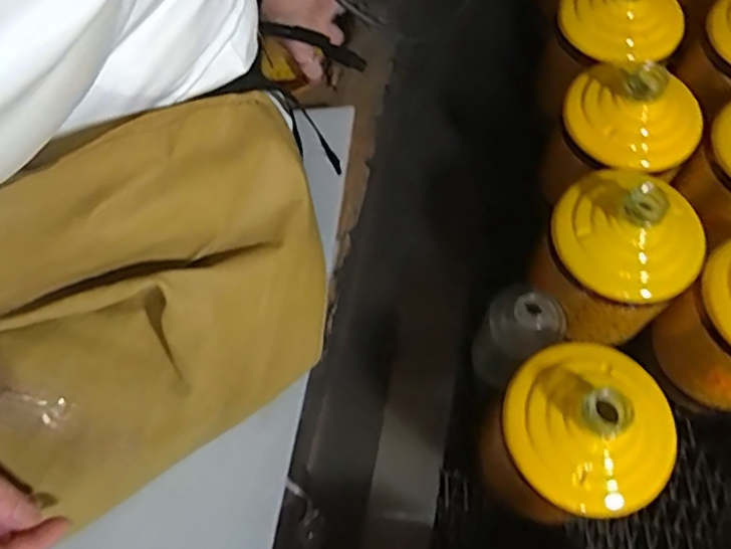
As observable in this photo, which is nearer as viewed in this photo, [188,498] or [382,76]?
[188,498]

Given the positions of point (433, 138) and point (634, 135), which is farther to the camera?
point (433, 138)

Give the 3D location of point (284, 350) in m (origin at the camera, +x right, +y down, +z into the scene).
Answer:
(-0.055, 0.051, 0.425)

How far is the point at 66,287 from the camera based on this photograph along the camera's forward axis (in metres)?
0.364

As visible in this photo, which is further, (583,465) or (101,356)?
(101,356)

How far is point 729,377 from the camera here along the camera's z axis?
0.416m

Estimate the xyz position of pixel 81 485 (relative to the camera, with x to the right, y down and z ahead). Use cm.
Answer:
(-18.0, 13.3, 39.7)

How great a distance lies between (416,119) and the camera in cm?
63.3

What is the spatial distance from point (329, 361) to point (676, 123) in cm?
31.9

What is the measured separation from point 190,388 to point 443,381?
217 mm

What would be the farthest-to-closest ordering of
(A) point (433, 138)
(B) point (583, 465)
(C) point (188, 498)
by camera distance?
1. (A) point (433, 138)
2. (C) point (188, 498)
3. (B) point (583, 465)

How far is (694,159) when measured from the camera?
0.475 metres

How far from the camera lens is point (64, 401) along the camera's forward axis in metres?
0.385

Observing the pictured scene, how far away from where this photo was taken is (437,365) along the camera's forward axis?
519 mm

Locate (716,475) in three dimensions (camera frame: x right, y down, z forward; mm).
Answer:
(268, 153, 479)

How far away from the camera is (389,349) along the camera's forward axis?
1.726 ft

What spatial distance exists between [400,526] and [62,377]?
0.361m

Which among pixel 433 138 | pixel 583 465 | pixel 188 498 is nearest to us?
pixel 583 465

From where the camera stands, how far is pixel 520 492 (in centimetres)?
43.6

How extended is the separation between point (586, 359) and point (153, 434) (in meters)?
0.270

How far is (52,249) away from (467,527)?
340 millimetres

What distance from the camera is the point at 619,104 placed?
17.67 inches

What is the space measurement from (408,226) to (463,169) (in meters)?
0.087
